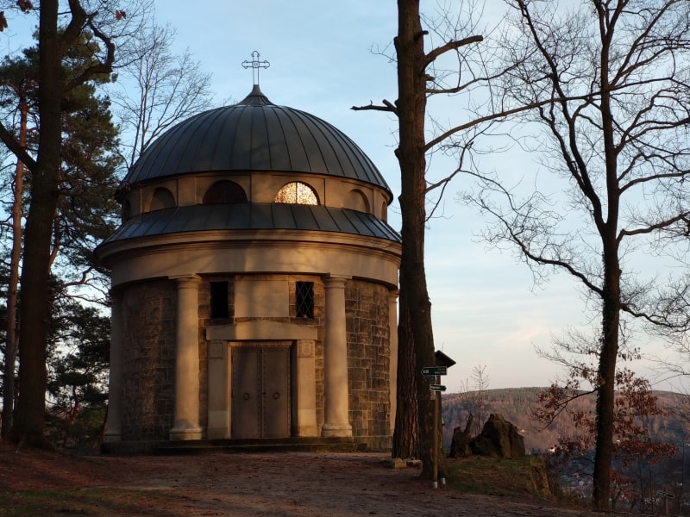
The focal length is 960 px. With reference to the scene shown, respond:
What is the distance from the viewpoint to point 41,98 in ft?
54.9

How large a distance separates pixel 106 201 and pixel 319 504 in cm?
2016

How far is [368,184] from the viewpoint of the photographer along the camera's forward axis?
25.8m

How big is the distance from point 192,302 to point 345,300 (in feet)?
12.2

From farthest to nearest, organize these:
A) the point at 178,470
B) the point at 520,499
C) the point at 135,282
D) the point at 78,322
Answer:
the point at 78,322 > the point at 135,282 > the point at 178,470 > the point at 520,499

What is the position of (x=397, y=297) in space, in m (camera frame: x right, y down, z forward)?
(1.40, 1.05, 25.84)

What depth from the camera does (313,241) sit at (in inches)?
909

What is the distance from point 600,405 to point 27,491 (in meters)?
11.4

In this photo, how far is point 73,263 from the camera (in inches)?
1303

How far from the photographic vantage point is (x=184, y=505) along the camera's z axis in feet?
36.4

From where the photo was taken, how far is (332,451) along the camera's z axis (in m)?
21.7

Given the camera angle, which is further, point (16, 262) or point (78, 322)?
point (78, 322)

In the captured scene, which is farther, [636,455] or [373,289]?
[373,289]

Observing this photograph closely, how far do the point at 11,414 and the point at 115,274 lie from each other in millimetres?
6676

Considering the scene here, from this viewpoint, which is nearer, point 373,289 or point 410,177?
point 410,177

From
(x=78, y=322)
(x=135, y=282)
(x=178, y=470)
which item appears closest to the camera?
(x=178, y=470)

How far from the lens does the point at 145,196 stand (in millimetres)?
24969

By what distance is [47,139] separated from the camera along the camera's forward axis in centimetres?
1653

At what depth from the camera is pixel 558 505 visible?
13164 millimetres

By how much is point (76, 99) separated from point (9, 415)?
9639 mm

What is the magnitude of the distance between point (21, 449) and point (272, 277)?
28.7 feet

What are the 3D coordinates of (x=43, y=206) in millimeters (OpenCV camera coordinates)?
(-5093, -882, 16266)

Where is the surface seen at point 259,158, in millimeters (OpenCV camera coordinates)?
(-2163, -2532, 24266)
